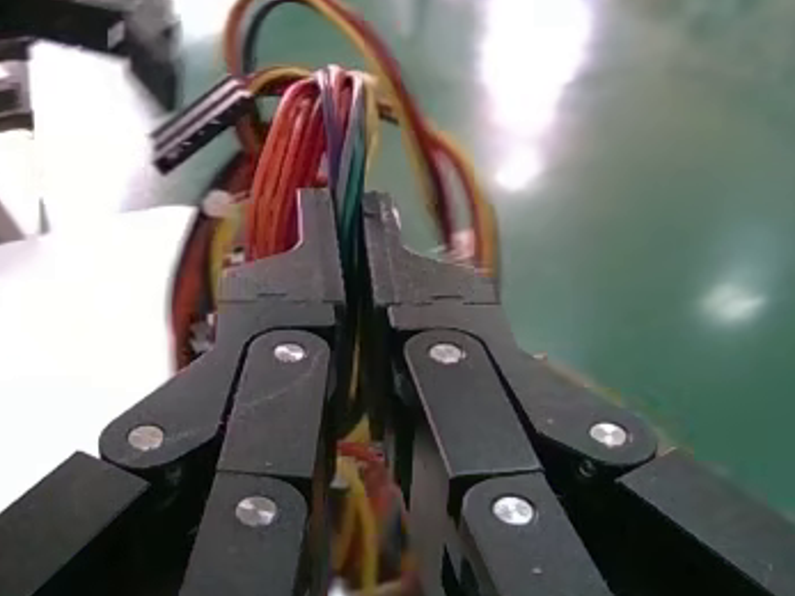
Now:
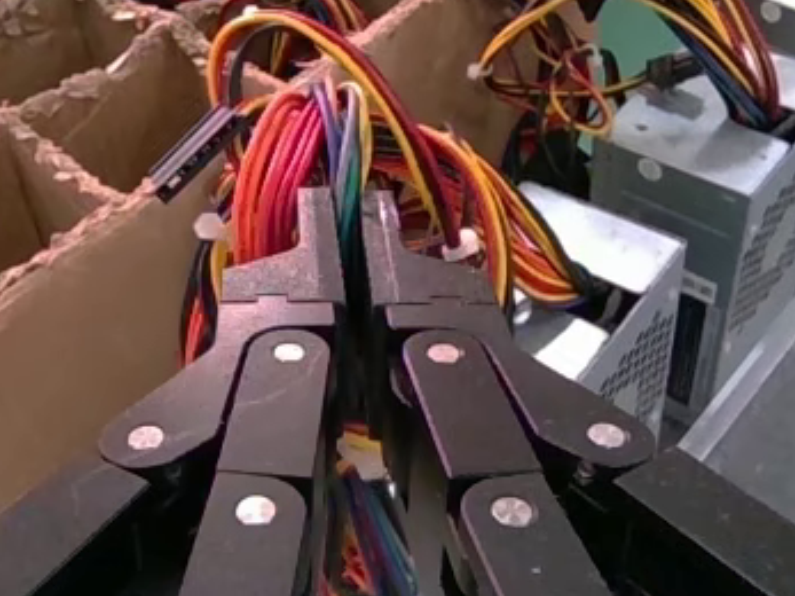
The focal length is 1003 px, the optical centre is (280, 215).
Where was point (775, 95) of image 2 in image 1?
out of view
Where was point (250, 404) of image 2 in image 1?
on the gripper
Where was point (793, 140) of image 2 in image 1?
out of view
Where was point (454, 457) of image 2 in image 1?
on the gripper
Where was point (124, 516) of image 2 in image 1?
on the gripper
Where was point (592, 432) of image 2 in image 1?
on the gripper
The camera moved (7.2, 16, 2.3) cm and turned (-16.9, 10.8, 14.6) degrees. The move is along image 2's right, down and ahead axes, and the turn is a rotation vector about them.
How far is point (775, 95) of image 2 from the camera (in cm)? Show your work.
In image 1: out of view, so can't triangulate
Depth ≈ 36.3 cm
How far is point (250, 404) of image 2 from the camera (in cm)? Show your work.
In image 1: it moves with the camera, so can't triangulate
Depth ≈ 10.8 cm
